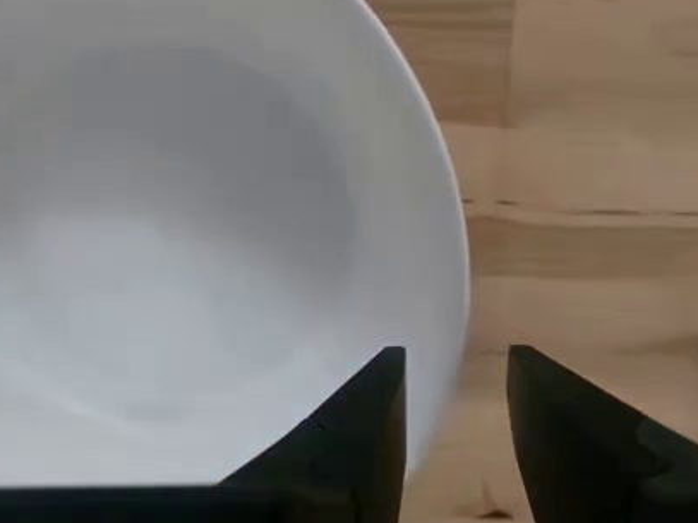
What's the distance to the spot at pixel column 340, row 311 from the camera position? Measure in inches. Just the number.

7.0

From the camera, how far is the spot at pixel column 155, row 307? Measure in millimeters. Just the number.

183

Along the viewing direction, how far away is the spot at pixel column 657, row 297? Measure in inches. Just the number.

6.7

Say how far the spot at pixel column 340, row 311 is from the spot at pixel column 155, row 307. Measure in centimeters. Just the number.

5.9

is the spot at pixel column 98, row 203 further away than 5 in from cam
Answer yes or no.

Yes.

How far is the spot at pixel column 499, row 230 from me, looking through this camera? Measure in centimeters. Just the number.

17.0

